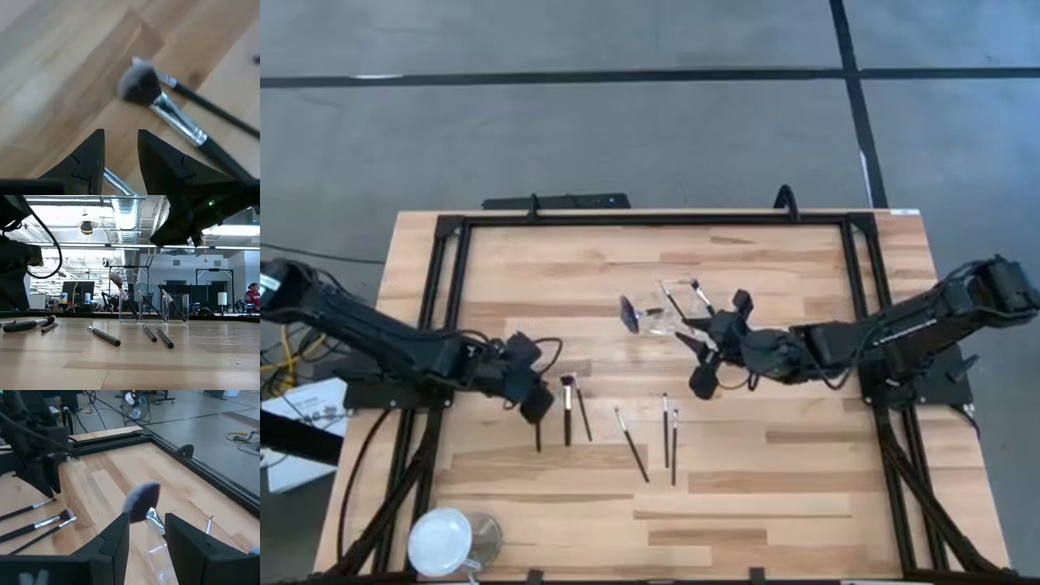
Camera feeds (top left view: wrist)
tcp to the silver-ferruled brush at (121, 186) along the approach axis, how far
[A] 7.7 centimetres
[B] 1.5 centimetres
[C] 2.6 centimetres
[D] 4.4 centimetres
[B] 1.5 centimetres
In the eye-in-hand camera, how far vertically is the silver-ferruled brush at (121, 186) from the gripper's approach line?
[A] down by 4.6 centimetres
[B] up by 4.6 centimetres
[A] down by 4.6 centimetres
